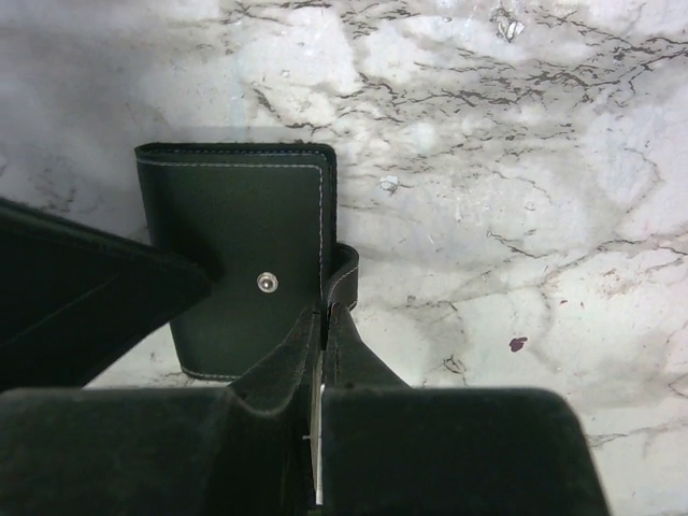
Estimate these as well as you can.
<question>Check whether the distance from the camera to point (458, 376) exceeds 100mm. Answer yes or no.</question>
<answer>yes</answer>
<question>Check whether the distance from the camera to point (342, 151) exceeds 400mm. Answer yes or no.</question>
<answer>no</answer>
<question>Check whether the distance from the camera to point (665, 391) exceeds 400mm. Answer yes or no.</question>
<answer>no</answer>
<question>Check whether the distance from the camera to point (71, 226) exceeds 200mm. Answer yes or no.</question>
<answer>no</answer>
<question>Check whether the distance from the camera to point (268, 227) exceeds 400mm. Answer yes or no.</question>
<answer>no</answer>
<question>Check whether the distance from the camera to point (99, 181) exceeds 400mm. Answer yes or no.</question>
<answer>no</answer>
